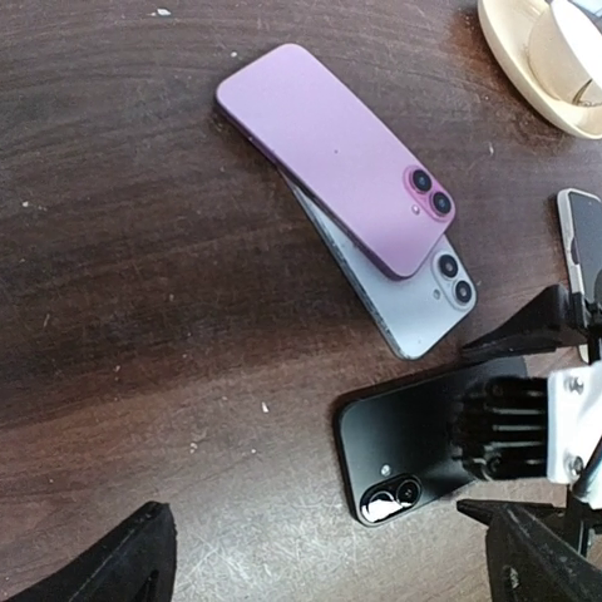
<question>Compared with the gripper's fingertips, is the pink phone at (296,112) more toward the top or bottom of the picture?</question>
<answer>Top.</answer>
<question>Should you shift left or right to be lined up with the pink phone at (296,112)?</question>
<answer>Left.</answer>
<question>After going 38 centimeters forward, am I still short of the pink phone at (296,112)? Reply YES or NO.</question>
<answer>NO.</answer>
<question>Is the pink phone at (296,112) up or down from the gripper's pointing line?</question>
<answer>Up.</answer>
